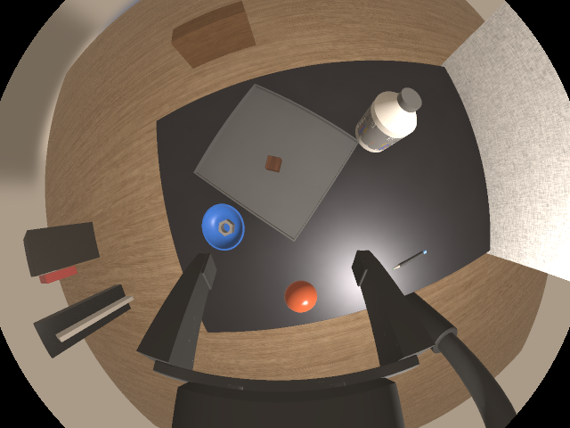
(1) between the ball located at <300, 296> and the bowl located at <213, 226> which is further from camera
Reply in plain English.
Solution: Seen from the camera, of the ball located at <300, 296> and the bowl located at <213, 226> the further one is the bowl.
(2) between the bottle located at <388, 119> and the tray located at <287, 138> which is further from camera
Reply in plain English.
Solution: Seen from the camera, of the bottle located at <388, 119> and the tray located at <287, 138> the further one is the tray.
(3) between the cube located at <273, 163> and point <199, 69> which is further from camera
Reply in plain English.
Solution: Seen from the camera, of the cube located at <273, 163> and point <199, 69> the further one is point <199, 69>.
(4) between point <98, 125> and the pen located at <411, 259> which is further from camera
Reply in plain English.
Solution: Seen from the camera, of point <98, 125> and the pen located at <411, 259> the further one is point <98, 125>.
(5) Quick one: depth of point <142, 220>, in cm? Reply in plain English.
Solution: The camera sees point <142, 220> at a depth of 122.8 cm.
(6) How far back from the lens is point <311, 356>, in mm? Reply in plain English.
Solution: From the viewpoint of this photo, point <311, 356> is 1185 mm away.
